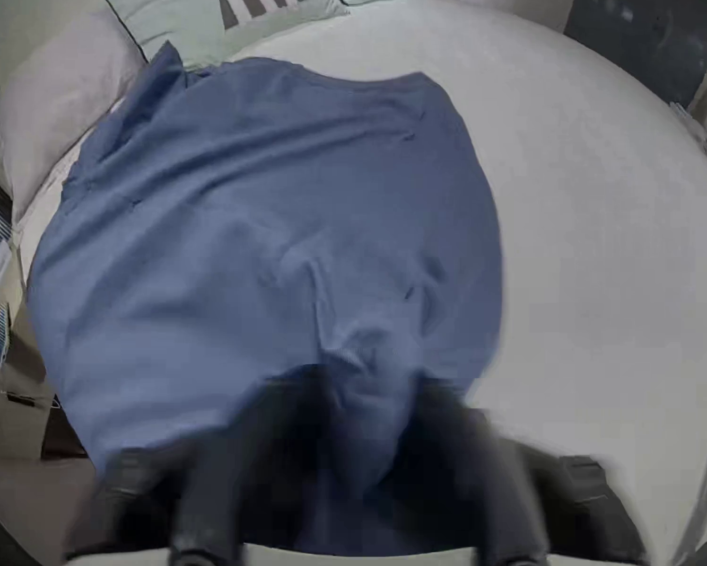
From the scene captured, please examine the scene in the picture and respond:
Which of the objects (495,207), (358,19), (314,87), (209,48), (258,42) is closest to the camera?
(495,207)

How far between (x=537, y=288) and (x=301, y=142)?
0.18 meters

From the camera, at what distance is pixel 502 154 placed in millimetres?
170

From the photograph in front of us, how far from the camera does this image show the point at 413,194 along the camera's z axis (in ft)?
0.52

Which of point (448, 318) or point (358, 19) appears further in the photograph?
point (358, 19)

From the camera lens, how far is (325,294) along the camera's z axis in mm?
139

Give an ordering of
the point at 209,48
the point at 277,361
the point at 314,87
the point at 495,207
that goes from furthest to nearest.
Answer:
1. the point at 209,48
2. the point at 314,87
3. the point at 495,207
4. the point at 277,361

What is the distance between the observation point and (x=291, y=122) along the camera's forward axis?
0.17 metres

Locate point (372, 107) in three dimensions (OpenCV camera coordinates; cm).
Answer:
(1.5, -14.1, 18.4)

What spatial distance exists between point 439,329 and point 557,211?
4.87 inches

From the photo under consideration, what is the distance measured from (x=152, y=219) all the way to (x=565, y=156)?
0.34 metres

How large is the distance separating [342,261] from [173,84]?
27.4 cm

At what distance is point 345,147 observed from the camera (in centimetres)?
17.3

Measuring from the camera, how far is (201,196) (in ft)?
0.52

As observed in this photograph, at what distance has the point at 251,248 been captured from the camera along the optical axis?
5.92 inches

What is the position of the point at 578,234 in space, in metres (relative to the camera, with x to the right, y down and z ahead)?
(0.154, -0.029, 0.139)

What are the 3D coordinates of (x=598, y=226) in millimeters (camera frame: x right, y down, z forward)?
(183, -37, 141)

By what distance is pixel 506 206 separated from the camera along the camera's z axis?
5.98 inches

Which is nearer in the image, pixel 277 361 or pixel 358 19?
pixel 277 361

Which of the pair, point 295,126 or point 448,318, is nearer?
point 448,318

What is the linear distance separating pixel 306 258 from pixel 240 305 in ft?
0.15

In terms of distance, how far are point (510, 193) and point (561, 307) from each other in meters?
0.08

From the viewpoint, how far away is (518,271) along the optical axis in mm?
137
